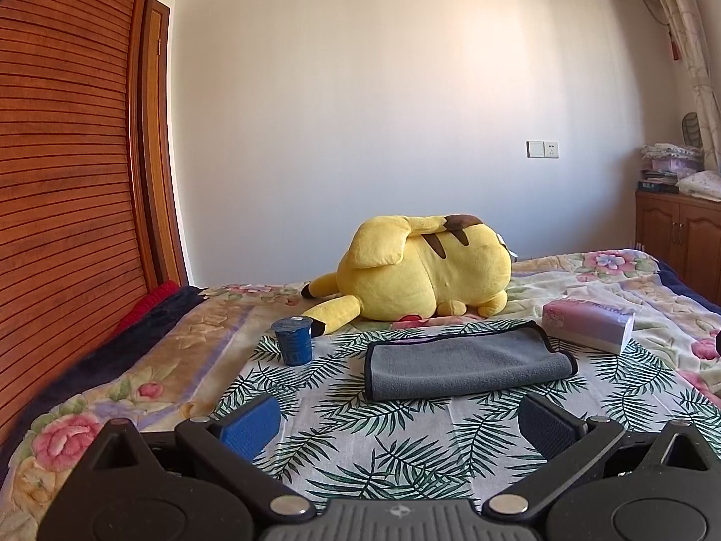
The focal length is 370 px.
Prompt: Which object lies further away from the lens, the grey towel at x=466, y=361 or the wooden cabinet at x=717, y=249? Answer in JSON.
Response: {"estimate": "wooden cabinet"}

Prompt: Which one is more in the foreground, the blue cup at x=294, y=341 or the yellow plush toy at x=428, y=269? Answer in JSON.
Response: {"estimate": "blue cup"}

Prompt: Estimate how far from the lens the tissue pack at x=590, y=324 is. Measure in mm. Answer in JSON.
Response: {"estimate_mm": 553}

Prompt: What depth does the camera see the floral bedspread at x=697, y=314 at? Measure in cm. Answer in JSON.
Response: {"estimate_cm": 66.9}

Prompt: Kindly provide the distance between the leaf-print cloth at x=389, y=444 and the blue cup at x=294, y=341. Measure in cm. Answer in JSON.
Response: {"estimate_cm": 25.5}

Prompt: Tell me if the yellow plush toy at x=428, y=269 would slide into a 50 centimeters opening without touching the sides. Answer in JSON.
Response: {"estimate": true}

